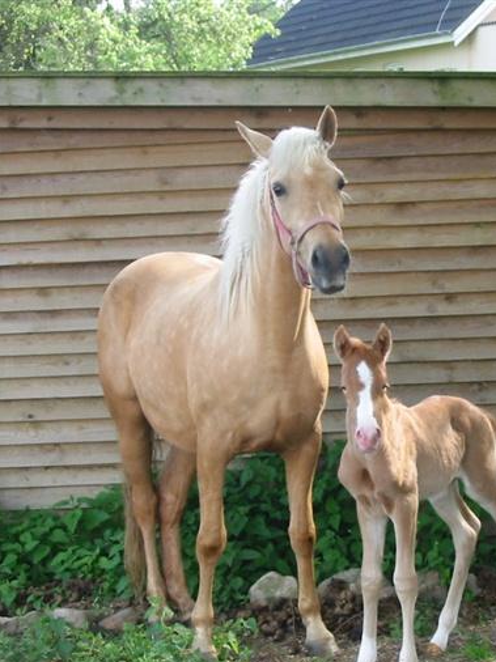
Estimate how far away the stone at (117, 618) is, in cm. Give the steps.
Opposite edges: (100, 629), (140, 611)
Physical size ≈ 22.8 cm
Apparent size = √((140 − 100)² + (629 − 611)²) = 44 px
Focal length ≈ 1100 px
Depth = focal length × physical size / apparent size = 1100 × 22.8 / 44 = 570.0 cm
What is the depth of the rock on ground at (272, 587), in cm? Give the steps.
Opposite edges: (248, 590), (297, 590)
Physical size ≈ 25.8 cm
Apparent size = 297 − 248 = 49 px
Depth = focal length × physical size / apparent size = 1100 × 25.8 / 49 = 579.2 cm
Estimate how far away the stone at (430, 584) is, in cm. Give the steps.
Opposite edges: (432, 570), (432, 601)
Physical size ≈ 16.3 cm
Apparent size = 601 − 570 = 31 px
Depth = focal length × physical size / apparent size = 1100 × 16.3 / 31 = 578.4 cm
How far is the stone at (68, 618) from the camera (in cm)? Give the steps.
Opposite edges: (50, 614), (89, 620)
Physical size ≈ 20.3 cm
Apparent size = √((89 − 50)² + (620 − 614)²) = 39 px
Depth = focal length × physical size / apparent size = 1100 × 20.3 / 39 = 572.6 cm
